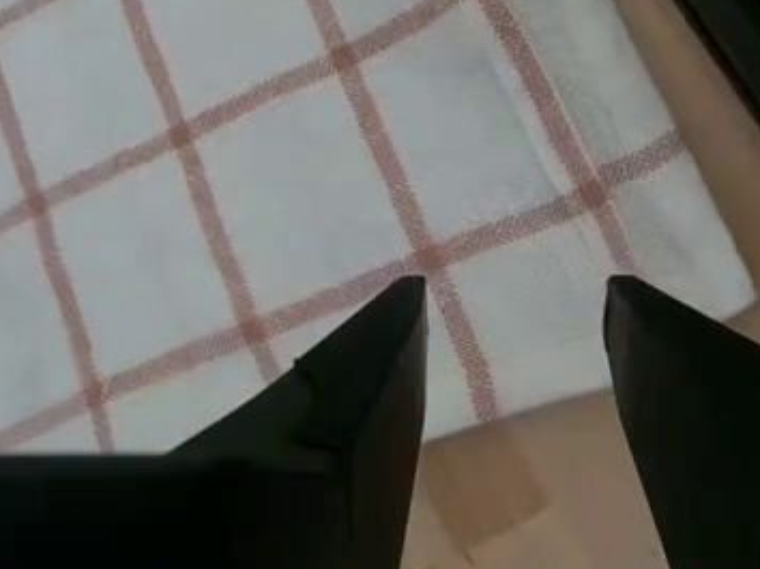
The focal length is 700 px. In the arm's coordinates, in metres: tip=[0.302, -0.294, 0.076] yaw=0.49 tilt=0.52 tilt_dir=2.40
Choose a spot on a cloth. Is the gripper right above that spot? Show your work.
Cloth: at (211, 69)
Where the gripper would land: (553, 295)
Gap right in the picture ~ -0.106 m
Gap up in the picture ~ 0.070 m
Picture right, in the arm's axes = (cos(yaw), sin(yaw)) = (cos(0.49), sin(0.49)) = (0.882, 0.471)
Picture up, in the arm's axes = (-sin(yaw), cos(yaw)) = (-0.471, 0.882)
Move = gap right * picture right + gap up * picture up = -0.106 * (0.882, 0.471) + 0.070 * (-0.471, 0.882) = (-0.126, 0.012) m
Goal = tip + move = (0.302, -0.294) + (-0.126, 0.012) = (0.176, -0.282) m
Distance to move = sqrt((-0.126)**2 + 0.012**2) = 0.127 m
Lined up (within 0.02 m)? 0.127 >= 0.02, so no
